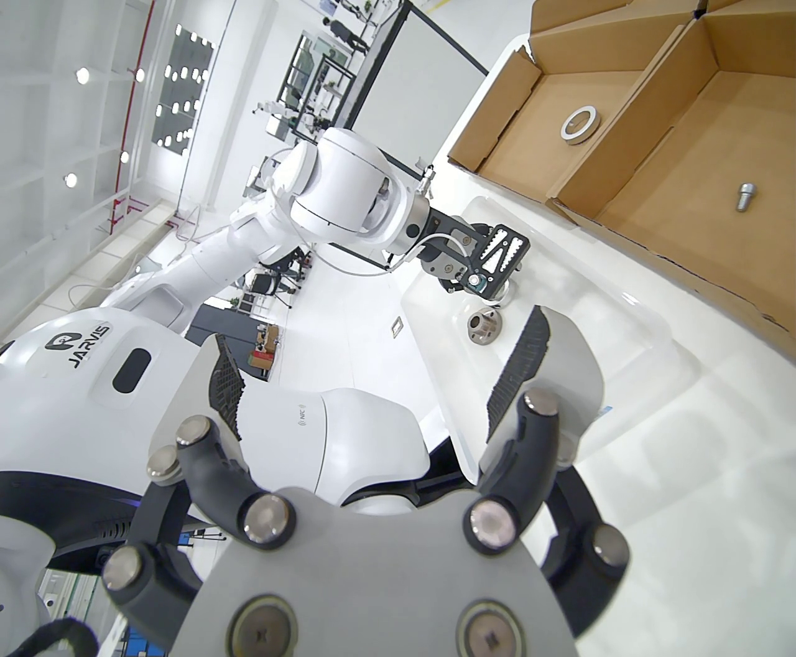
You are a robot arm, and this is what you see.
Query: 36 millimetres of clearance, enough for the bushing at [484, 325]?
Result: No
